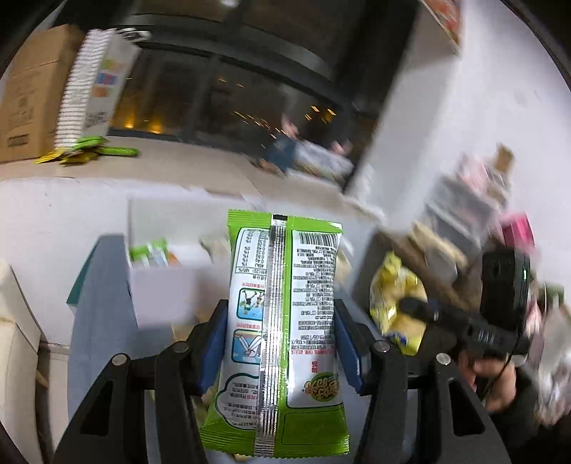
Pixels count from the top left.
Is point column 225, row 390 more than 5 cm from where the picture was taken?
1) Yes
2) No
1)

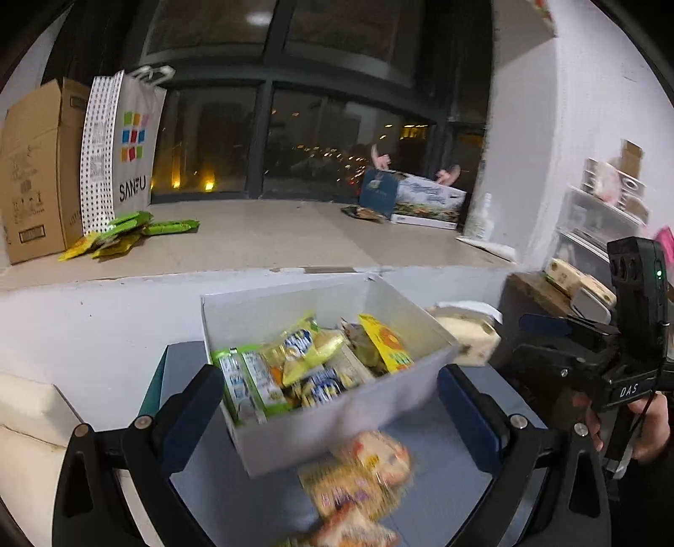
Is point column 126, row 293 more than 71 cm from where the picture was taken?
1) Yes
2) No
2)

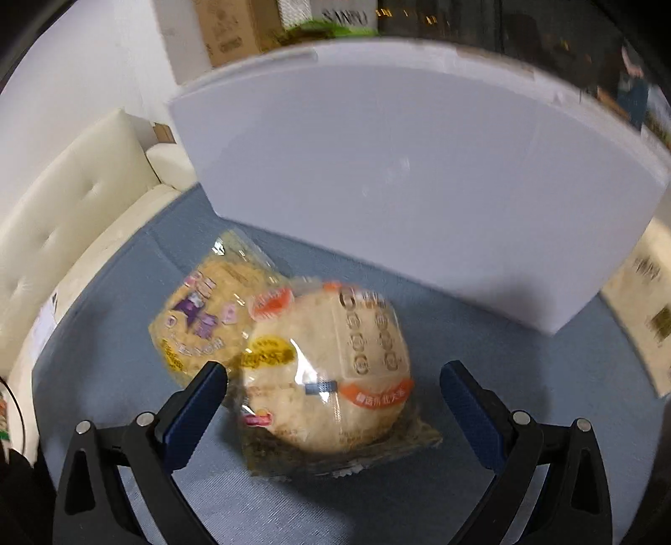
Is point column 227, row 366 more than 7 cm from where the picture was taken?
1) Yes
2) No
1)

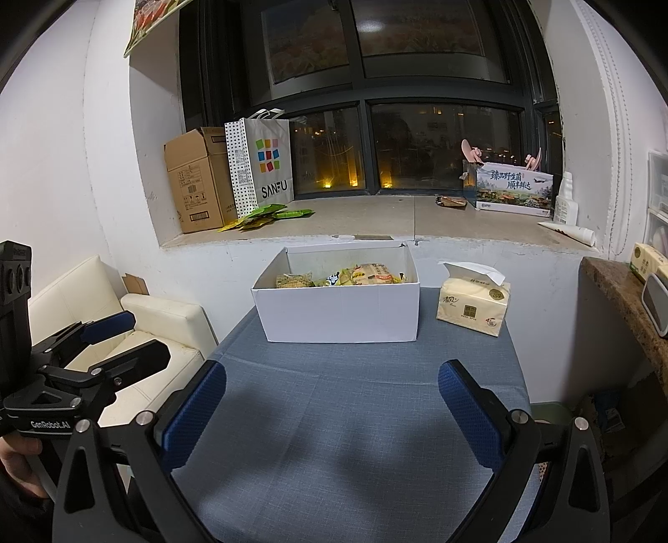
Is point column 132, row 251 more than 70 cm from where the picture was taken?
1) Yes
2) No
1)

